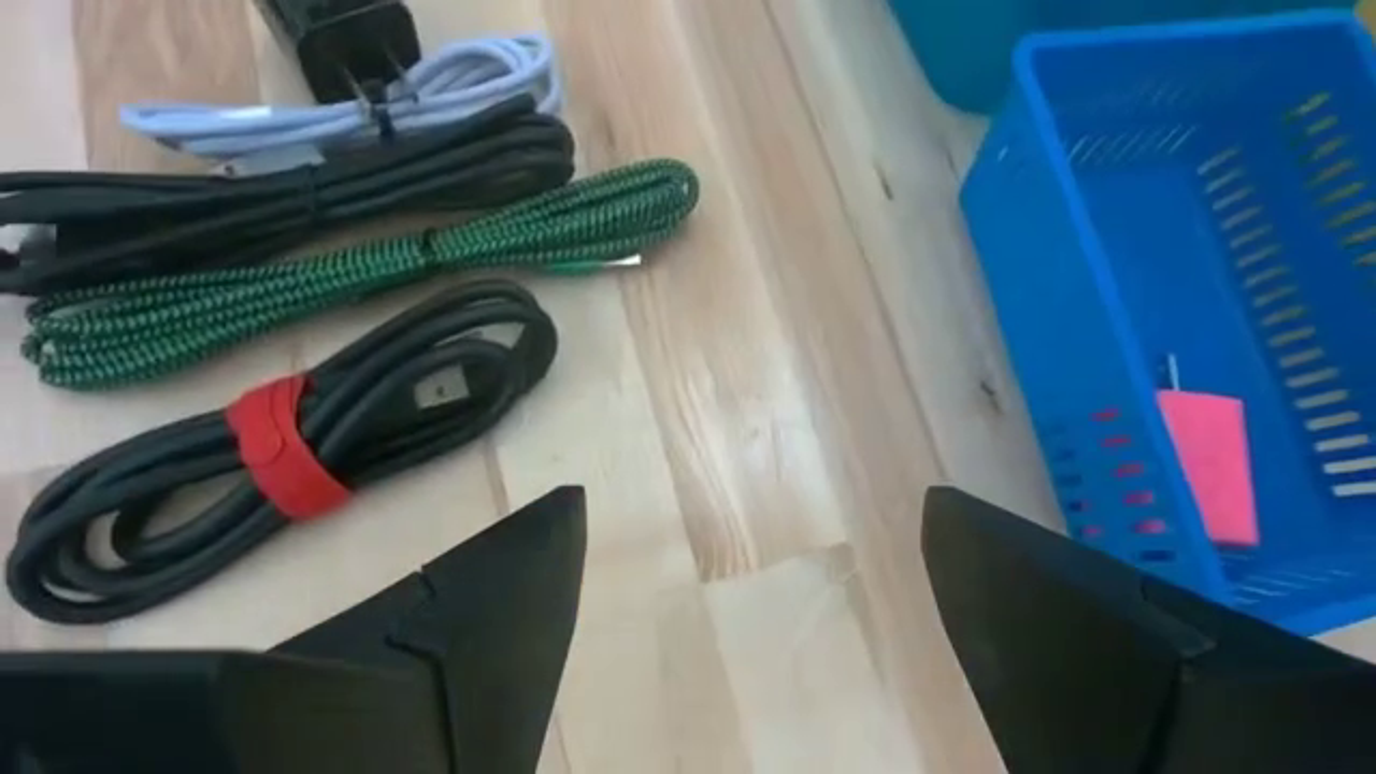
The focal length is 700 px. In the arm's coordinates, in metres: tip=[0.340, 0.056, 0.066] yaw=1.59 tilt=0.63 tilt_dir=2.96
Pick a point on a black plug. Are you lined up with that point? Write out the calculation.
Black plug: at (349, 44)
Spot straight below the gripper: (688, 538)
Error right in the picture ≈ -0.094 m
Error up in the picture ≈ 0.125 m
Picture right, in the arm's axes = (cos(yaw), sin(yaw)) = (cos(1.59), sin(1.59)) = (-0.019, 1.000)
Picture up, in the arm's axes = (-sin(yaw), cos(yaw)) = (-1.000, -0.019)
Move = error right × picture right + error up × picture up = -0.094 × (-0.019, 1.000) + 0.125 × (-1.000, -0.019) = (-0.123, -0.096) m
New position = tip + move = (0.340, 0.056) + (-0.123, -0.096) = (0.217, -0.040) m
Length of the move = √((-0.123)² + (-0.096)²) = 0.156 m
Lined up (within 0.02 m)? 0.156 ≥ 0.02, so no
